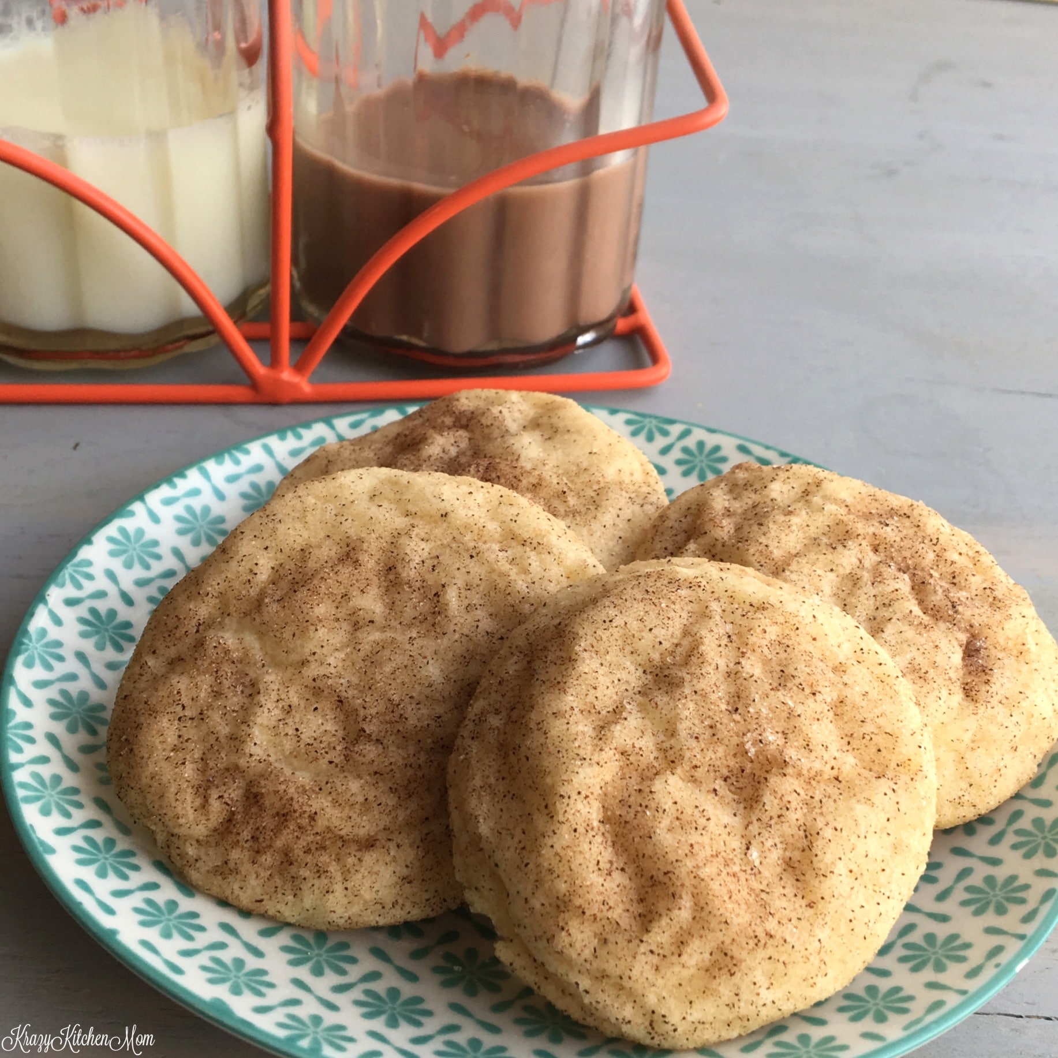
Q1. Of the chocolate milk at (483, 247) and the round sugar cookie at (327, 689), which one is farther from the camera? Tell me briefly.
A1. The chocolate milk sits farther back.

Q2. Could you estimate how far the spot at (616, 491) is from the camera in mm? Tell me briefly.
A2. The camera is 344 mm from the spot at (616, 491).

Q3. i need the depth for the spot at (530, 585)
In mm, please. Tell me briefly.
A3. 307 mm.

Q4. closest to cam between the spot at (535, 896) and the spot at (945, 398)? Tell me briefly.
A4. Going with the spot at (535, 896).

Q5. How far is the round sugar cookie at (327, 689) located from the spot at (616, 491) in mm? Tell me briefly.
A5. About 72 mm, straight-line.

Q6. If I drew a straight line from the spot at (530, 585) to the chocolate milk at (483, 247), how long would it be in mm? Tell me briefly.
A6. About 114 mm, straight-line.

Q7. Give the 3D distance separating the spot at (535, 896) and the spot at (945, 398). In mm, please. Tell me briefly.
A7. That's roughly 220 mm.

